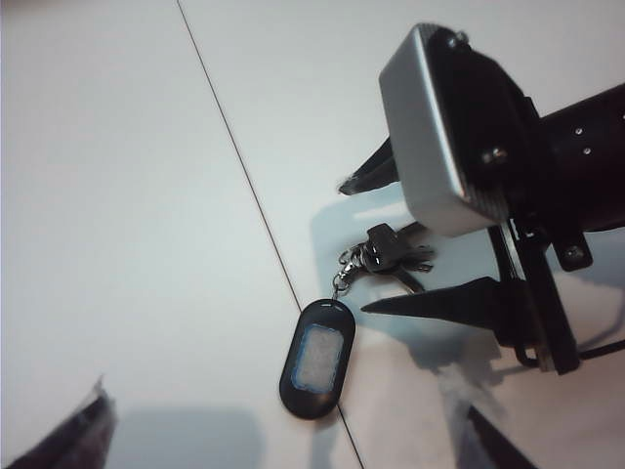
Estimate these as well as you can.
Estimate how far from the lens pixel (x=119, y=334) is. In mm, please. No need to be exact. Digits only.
276

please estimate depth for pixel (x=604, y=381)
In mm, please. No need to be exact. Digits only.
260

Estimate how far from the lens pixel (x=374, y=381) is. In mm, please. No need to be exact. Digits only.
261

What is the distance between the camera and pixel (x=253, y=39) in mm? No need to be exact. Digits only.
391

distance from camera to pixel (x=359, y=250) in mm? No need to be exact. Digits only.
291

